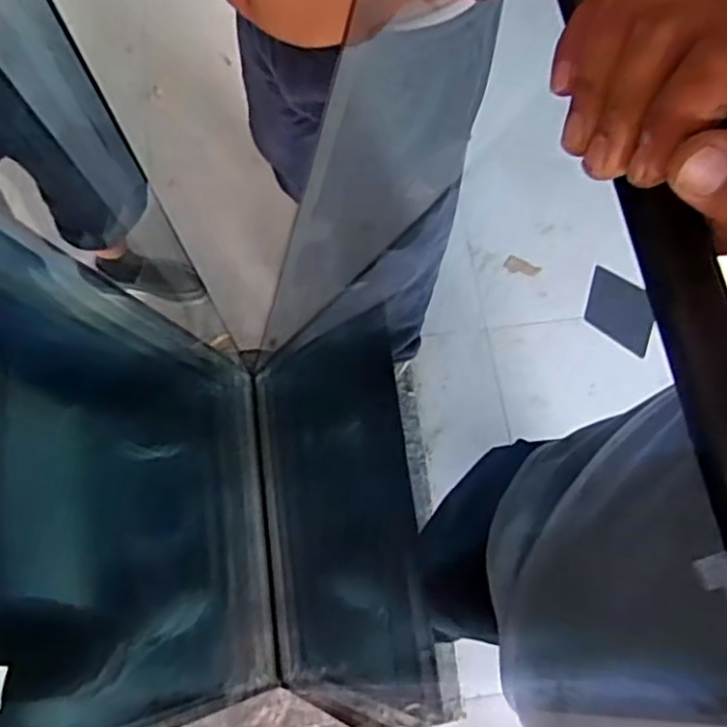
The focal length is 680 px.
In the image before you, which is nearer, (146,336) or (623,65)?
(623,65)

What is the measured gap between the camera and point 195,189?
1933 millimetres

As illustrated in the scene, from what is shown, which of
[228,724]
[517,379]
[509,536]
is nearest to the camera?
[509,536]

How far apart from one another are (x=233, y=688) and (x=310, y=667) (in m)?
0.159

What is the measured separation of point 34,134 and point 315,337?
718mm

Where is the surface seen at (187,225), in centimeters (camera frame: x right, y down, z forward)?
(-40.5, -31.9, 156.3)

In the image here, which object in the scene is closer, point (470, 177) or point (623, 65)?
point (623, 65)

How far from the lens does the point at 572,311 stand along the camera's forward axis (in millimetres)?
1668

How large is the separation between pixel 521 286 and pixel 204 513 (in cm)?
94.3

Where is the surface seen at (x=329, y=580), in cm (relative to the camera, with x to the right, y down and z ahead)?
(-7.1, 45.3, 141.3)

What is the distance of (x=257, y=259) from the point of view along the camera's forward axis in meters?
1.635

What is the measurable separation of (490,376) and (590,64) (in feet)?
4.634

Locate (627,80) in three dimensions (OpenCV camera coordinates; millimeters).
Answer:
(97, -104, 249)

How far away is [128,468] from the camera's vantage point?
1.463 metres

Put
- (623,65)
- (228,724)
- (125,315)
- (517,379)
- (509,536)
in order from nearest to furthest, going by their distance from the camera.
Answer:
(623,65), (509,536), (125,315), (228,724), (517,379)

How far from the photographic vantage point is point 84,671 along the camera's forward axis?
48.90 inches

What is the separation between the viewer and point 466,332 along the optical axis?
66.13 inches

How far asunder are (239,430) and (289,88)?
3.014 ft

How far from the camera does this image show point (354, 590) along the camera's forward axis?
4.531 feet

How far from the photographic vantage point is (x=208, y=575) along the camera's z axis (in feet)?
4.815

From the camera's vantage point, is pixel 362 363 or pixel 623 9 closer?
pixel 623 9

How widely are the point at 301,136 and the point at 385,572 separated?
841mm

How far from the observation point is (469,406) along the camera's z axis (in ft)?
5.299
